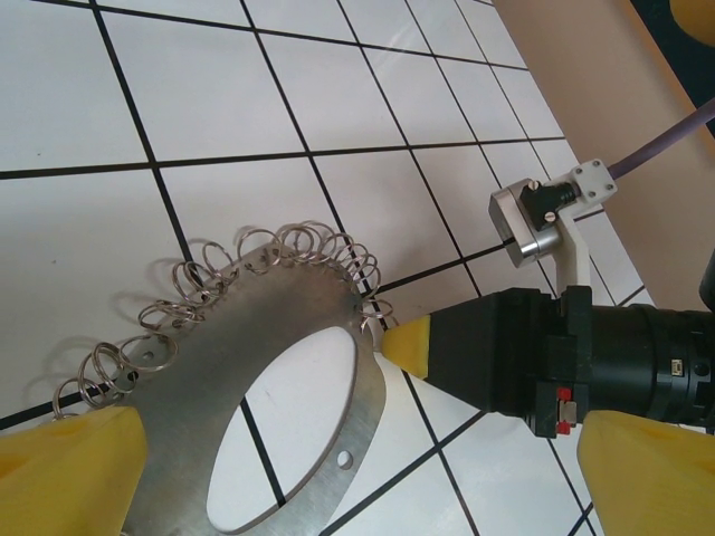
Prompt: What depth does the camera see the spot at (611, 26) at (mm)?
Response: I'd say 550 millimeters.

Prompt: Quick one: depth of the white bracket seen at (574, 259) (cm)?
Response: Estimated at 22.3 centimeters.

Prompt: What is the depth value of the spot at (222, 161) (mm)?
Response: Depth: 251 millimeters.

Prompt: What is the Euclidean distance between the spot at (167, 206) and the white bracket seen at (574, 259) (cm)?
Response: The distance is about 20.8 centimeters.

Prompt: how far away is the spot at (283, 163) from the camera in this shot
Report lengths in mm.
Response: It's 276 millimeters away.

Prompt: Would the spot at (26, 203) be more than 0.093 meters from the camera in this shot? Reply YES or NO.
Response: YES

